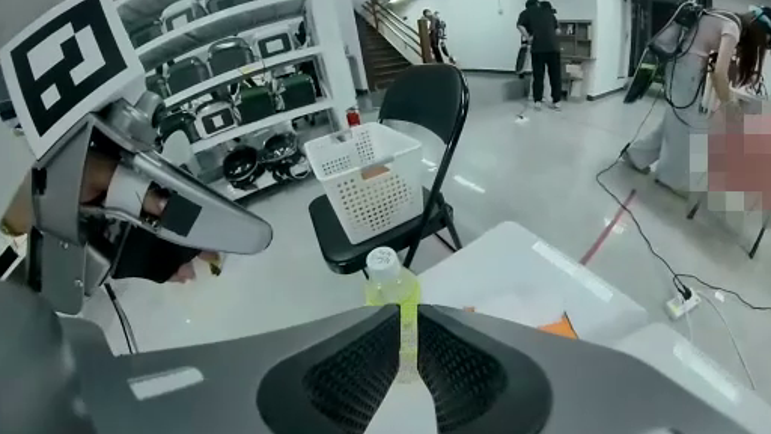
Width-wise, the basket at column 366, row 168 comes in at 23.0 cm.
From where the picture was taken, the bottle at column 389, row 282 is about 21.1 cm away.
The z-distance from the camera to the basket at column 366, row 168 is 47.1 cm.
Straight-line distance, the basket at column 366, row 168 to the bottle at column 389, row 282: 30.2 cm.
